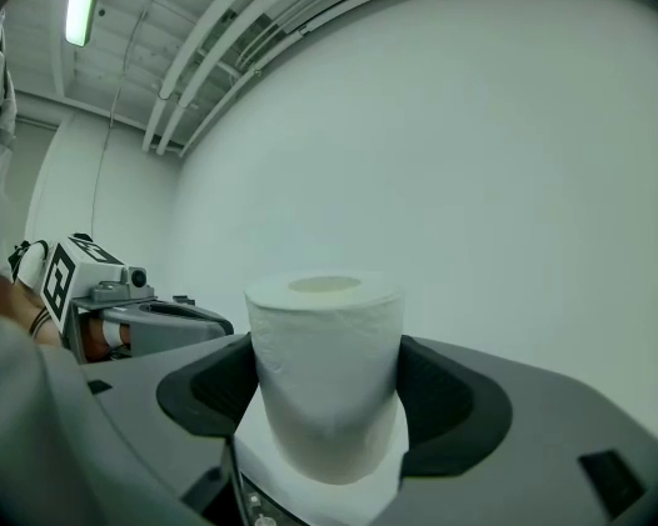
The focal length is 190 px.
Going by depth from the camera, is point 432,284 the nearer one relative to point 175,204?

yes

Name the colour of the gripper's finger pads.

Black

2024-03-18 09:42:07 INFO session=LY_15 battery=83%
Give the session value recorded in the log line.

The session value in the log line is LY_15.

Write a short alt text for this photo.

A gripper's jaws around a white paper roll, with a second device and a plain wall behind.

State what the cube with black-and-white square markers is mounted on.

A grey handheld device

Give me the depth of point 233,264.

76.1 centimeters

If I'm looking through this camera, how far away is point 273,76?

76.1 centimeters

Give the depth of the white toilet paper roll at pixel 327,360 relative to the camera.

6.9 centimeters

